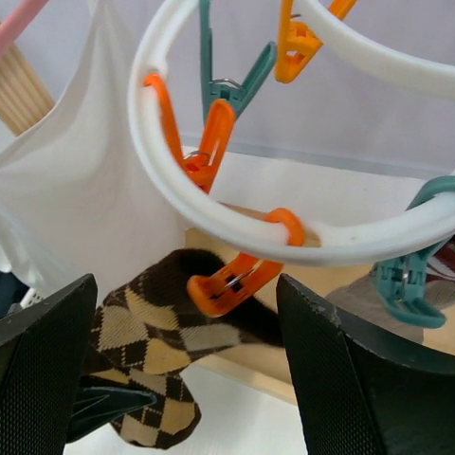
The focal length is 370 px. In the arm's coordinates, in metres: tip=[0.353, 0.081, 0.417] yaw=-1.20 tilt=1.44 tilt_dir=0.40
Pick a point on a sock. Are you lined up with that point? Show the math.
Sock: pixel (151, 332)
Going straight down, the gripper lands at: (208, 326)
Offset right in the image ≈ -0.037 m
Offset up in the image ≈ 0.004 m
Image right, in the arm's axes = (cos(yaw), sin(yaw)) = (cos(-1.20), sin(-1.20)) = (0.362, -0.932)
Image up, in the arm's axes = (-sin(yaw), cos(yaw)) = (0.932, 0.362)
Move = offset right × image right + offset up × image up = -0.037 × (0.362, -0.932) + 0.004 × (0.932, 0.362) = (-0.010, 0.036) m
New position = tip + move = (0.353, 0.081) + (-0.010, 0.036) = (0.343, 0.117) m
Distance to move = √((-0.010)² + 0.036²) = 0.037 m
Lined up (within 0.02 m)? 0.037 ≥ 0.02, so no
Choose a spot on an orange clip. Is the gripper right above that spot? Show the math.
Orange clip: pixel (299, 45)
Going straight down, the gripper lands at: (208, 326)
Offset right in the image ≈ 0.058 m
Offset up in the image ≈ 0.101 m
Image right, in the arm's axes = (cos(yaw), sin(yaw)) = (cos(-1.20), sin(-1.20)) = (0.362, -0.932)
Image up, in the arm's axes = (-sin(yaw), cos(yaw)) = (0.932, 0.362)
Move = offset right × image right + offset up × image up = 0.058 × (0.362, -0.932) + 0.101 × (0.932, 0.362) = (0.115, -0.017) m
New position = tip + move = (0.353, 0.081) + (0.115, -0.017) = (0.468, 0.064) m
Distance to move = √(0.115² + (-0.017)²) = 0.116 m
Lined up (within 0.02 m)? 0.116 ≥ 0.02, so no
